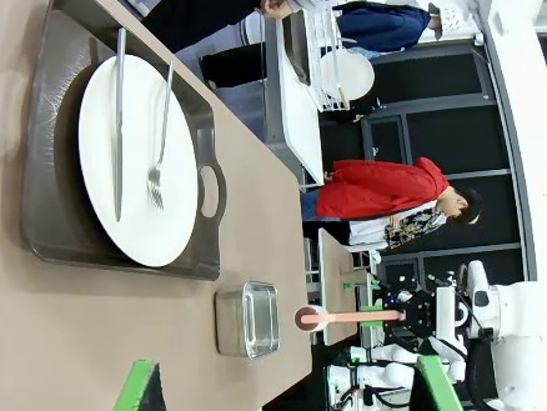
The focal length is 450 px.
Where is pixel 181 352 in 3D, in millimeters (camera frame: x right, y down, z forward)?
(-126, 199, 589)

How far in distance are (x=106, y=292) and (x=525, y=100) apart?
4593mm

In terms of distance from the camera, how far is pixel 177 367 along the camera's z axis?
0.569 meters

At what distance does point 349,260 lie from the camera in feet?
9.618

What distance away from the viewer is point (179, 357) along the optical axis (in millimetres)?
578

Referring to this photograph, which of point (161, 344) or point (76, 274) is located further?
point (161, 344)

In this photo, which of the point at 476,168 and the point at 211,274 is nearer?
the point at 211,274

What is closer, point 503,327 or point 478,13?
point 503,327

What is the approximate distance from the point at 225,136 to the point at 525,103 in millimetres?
4178

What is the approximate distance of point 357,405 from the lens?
8.338ft

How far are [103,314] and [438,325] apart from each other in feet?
1.508

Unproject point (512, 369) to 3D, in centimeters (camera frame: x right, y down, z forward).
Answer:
(40.0, 26.6, 64.9)

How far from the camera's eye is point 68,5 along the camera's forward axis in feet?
1.355

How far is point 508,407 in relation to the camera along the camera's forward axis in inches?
26.10

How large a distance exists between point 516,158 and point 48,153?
450.1 cm

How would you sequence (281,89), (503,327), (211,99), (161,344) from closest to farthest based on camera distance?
(161,344) → (503,327) → (211,99) → (281,89)

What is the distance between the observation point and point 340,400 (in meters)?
2.155

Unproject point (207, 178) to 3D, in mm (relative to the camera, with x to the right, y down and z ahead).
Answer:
(-110, -47, 759)

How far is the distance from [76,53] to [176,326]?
0.367 meters

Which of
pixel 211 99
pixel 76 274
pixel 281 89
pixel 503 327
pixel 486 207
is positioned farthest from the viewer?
pixel 486 207

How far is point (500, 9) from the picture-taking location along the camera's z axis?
13.228 ft

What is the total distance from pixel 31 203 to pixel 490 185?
450.8 centimetres

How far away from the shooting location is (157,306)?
0.550 m
